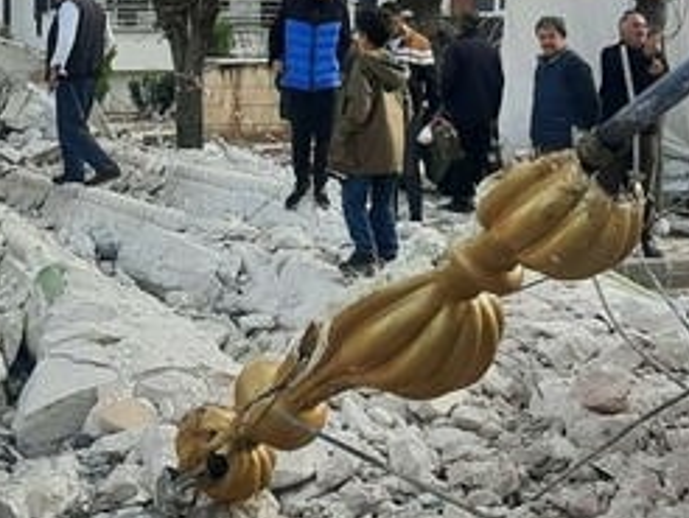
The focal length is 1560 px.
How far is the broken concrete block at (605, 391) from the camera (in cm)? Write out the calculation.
Edges: (571, 391), (631, 391)
Physical size ~ 20.4 cm
Size in pixels = 631 - 571 = 60 px
Depth = focal length * physical size / size in pixels = 1560 * 20.4 / 60 = 530.4 cm
